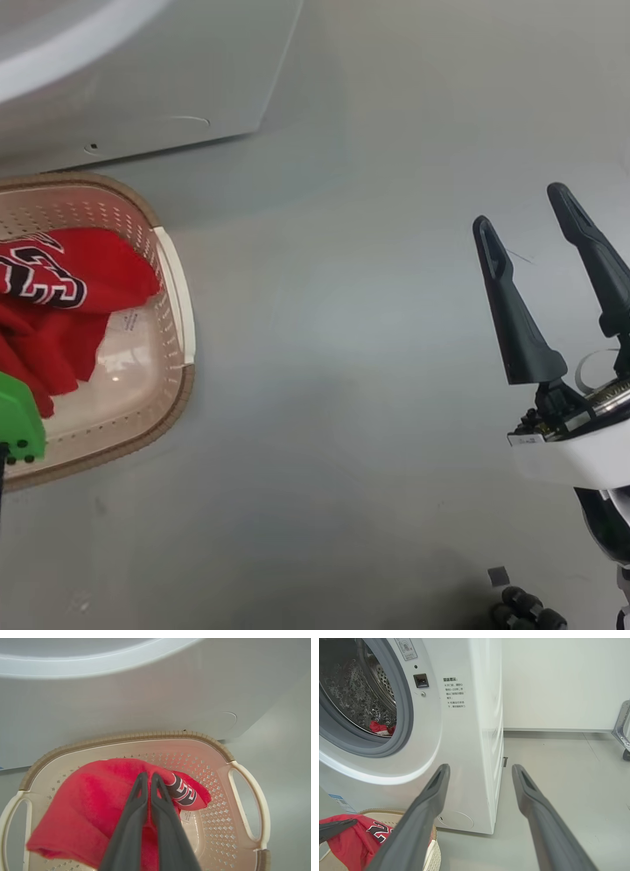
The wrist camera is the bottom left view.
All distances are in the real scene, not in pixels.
What's the spatial distance between the spot at (211, 754) and the spot at (62, 658)?
0.198 m.
Given the spot at (211, 754) and the spot at (89, 656), return the one closer to the camera.
The spot at (89, 656).
How far away does the spot at (21, 753) sit from the point where this was shot?
0.258 m.
How far are the spot at (5, 774) and the spot at (310, 794) from each other?
0.687 m.
Camera-wise, the spot at (97, 689) or the spot at (5, 774), which is closer?
The spot at (97, 689).
Tell me if the spot at (310, 794) is farther away than the spot at (62, 658). Write 1 for yes and 0 for no.
1
Could you work out the distance between the spot at (89, 656) and the spot at (21, 753)?
0.220 m.
